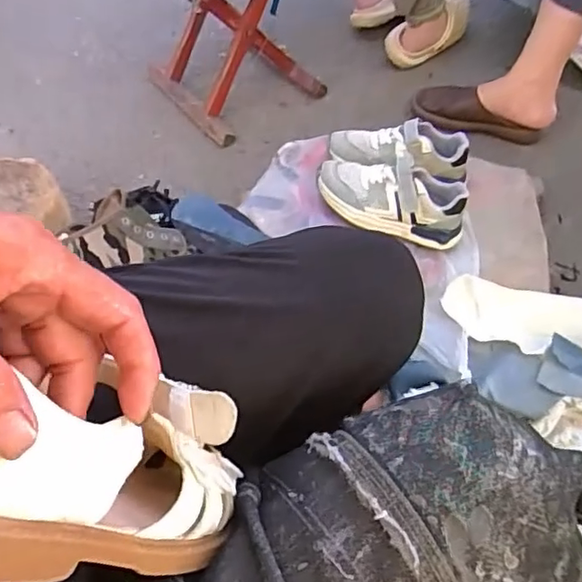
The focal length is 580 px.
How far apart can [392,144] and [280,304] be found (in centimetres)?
61.1

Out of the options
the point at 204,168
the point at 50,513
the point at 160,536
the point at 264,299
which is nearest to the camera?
the point at 50,513

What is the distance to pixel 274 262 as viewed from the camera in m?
0.34

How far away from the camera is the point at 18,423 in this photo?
191 millimetres

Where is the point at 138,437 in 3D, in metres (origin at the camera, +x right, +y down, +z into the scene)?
(-0.064, 0.061, 0.242)

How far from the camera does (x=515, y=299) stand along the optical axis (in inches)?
33.31

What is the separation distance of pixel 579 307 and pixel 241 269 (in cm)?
72.8

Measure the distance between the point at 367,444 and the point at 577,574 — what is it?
0.13 meters

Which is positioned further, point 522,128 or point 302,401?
point 522,128

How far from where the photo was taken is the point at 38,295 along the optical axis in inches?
7.93

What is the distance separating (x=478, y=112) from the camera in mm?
1200

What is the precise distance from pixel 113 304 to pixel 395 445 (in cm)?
15.2

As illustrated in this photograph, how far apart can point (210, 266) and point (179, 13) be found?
158.9 cm

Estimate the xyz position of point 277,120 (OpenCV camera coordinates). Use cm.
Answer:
(-3.0, -36.7, 124.8)

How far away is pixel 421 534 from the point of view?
255mm

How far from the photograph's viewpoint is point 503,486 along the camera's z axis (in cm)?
26.4

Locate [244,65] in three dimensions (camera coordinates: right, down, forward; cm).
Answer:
(-10.4, -50.4, 129.8)

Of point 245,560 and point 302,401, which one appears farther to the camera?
point 302,401

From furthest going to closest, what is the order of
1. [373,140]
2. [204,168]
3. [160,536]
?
[204,168] → [373,140] → [160,536]

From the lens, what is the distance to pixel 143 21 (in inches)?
68.31

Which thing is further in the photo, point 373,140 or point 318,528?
point 373,140

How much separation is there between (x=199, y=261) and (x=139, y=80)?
3.683ft

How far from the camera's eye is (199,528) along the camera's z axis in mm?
276
